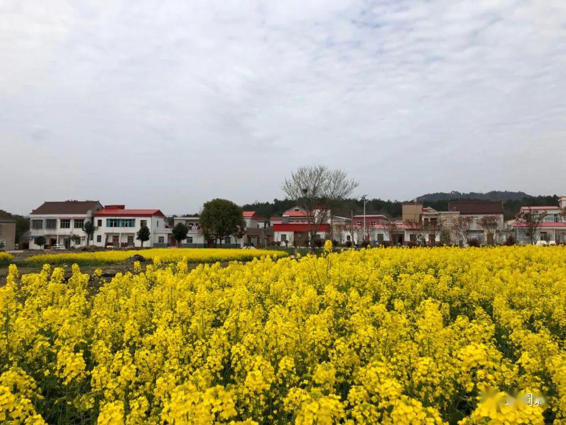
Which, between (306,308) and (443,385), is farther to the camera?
(306,308)

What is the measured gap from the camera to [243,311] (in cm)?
423

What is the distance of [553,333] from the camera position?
5008 millimetres

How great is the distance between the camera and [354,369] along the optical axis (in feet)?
11.2

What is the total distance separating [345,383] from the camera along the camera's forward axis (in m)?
3.58

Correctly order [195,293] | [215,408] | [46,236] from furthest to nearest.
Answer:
[46,236], [195,293], [215,408]

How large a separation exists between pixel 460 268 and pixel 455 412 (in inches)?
258

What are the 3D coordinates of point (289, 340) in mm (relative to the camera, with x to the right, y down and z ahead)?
(60, 1178, 3566)

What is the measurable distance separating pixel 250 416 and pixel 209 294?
110 inches

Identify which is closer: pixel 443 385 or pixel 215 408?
pixel 215 408

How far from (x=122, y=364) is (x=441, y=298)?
514 cm

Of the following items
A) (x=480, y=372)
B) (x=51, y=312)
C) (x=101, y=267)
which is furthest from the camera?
(x=101, y=267)

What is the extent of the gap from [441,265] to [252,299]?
5.93m

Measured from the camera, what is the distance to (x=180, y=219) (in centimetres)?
5991

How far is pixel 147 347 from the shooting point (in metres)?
3.88

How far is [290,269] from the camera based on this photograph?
809 cm

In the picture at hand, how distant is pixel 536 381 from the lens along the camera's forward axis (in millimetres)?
3229

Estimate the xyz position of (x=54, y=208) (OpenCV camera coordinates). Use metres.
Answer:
(-34.72, -0.68, 58.78)

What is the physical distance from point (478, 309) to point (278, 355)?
9.45ft

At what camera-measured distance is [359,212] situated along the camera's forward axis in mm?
66812

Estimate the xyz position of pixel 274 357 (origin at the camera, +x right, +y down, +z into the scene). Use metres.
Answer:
(-0.08, 1.38, 3.67)

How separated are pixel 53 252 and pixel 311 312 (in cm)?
2635

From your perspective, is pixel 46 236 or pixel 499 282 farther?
pixel 46 236
